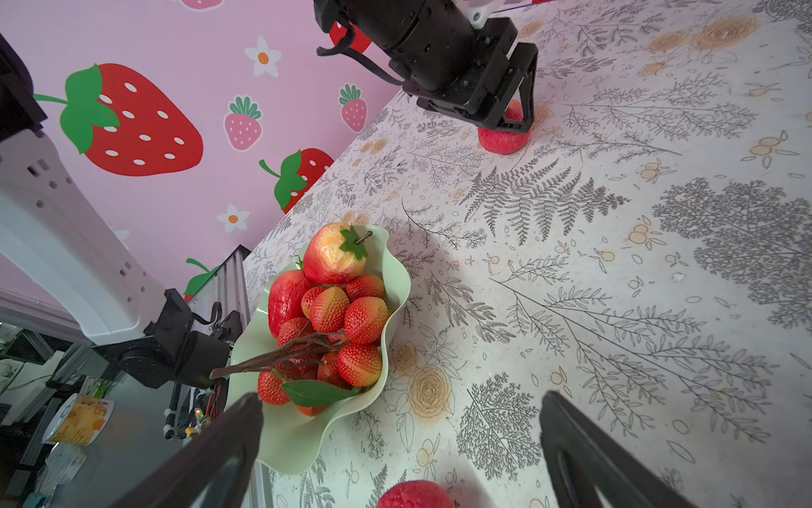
Operator: Which is smaller in real life, the round fruit at x=368, y=313 or the apple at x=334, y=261?
Robot: round fruit
Operator: Looking at the frame, which way is the apple from the bowl at x=294, y=434, up or down?
Robot: up
Operator: From the camera's view, to reach the strawberry at x=125, y=125, which way must the bowl at x=294, y=434 travel horizontally?
Robot: left
Operator: is the round fruit at x=368, y=313 closer to the camera than the strawberry at x=125, y=125 or farther? one word please
Robot: closer
Operator: Tell me whether the bowl at x=294, y=434 has to head closer to the camera or farther from the camera to reach the strawberry at x=125, y=125.
Robot: farther
